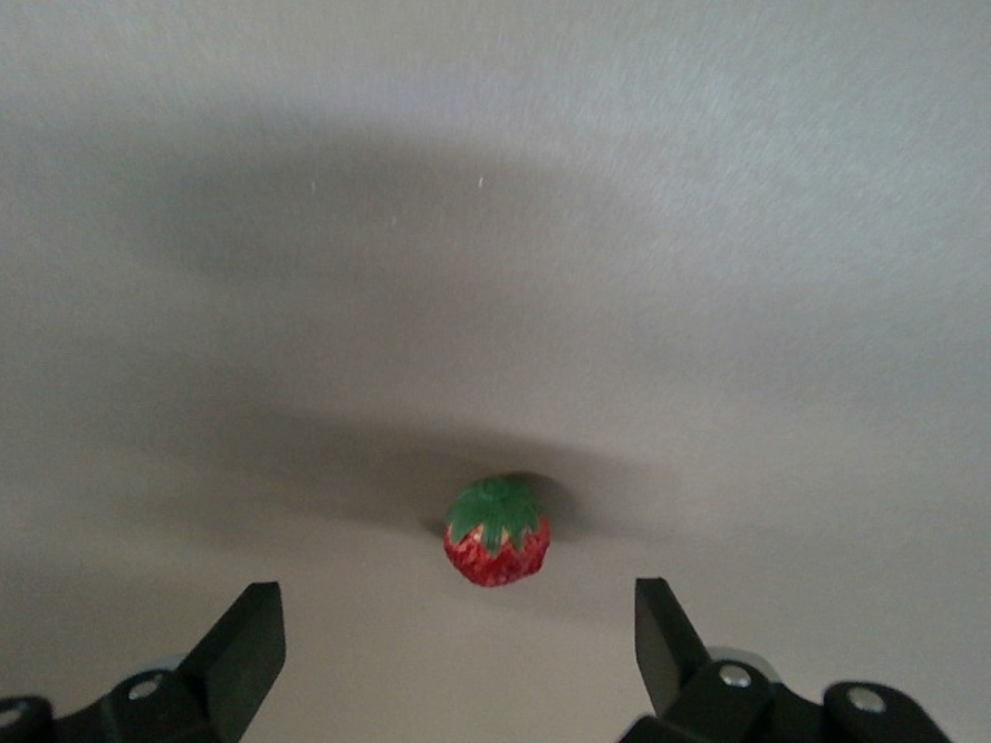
### Does the strawberry stretch wider than 0.013m? Yes or no?
Yes.

